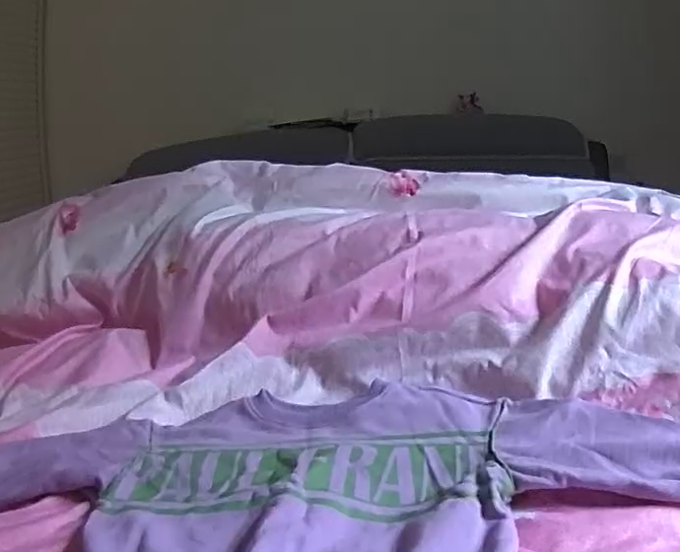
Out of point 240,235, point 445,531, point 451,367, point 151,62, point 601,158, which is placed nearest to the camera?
point 445,531

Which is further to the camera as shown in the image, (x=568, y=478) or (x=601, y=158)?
(x=601, y=158)

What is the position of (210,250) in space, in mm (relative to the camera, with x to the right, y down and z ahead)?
(-184, -40, 855)

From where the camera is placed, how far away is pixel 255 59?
2436 mm

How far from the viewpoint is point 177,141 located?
251.8cm

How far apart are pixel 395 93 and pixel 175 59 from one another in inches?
37.28

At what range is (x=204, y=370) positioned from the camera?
71.5cm

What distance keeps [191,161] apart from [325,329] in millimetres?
1706

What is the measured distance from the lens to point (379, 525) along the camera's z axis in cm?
45.8

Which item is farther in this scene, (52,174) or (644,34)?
(52,174)

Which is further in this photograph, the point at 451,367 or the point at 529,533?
the point at 451,367

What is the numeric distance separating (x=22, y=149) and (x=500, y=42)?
2.009m

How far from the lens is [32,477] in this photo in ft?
1.754

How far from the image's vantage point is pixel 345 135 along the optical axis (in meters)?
2.272

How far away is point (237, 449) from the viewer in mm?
572

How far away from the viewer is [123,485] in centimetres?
52.0

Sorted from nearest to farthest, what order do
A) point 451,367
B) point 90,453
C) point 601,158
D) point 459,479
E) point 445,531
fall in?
point 445,531, point 459,479, point 90,453, point 451,367, point 601,158

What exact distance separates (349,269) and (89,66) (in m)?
2.255

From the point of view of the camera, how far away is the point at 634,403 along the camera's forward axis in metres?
0.556

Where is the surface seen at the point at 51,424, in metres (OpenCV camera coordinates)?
(-0.361, 0.158, 0.674)

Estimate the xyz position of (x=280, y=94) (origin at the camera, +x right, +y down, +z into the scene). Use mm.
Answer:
(-269, -759, 2459)

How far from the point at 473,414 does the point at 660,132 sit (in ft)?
7.440

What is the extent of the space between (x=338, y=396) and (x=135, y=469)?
0.249 meters
